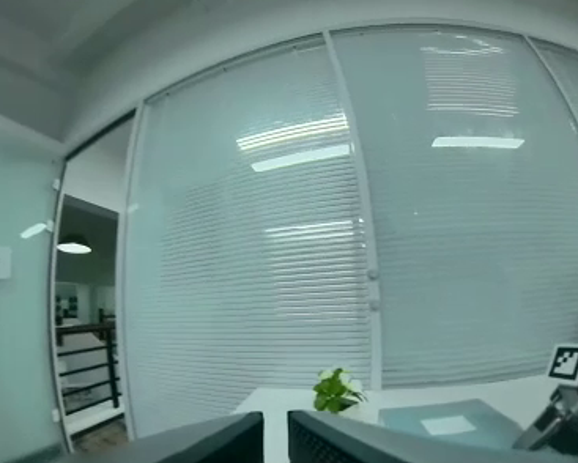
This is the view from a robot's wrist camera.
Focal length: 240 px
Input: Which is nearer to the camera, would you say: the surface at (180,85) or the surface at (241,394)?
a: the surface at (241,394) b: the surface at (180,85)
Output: a
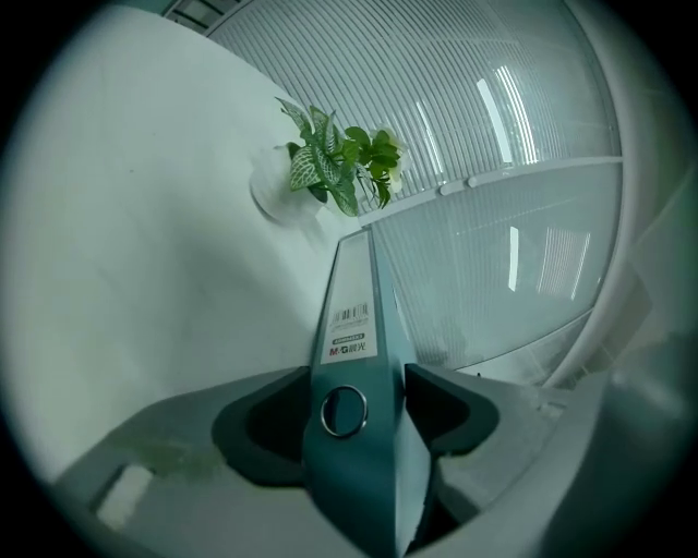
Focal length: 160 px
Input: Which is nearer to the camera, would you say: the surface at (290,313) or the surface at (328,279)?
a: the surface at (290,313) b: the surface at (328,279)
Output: a
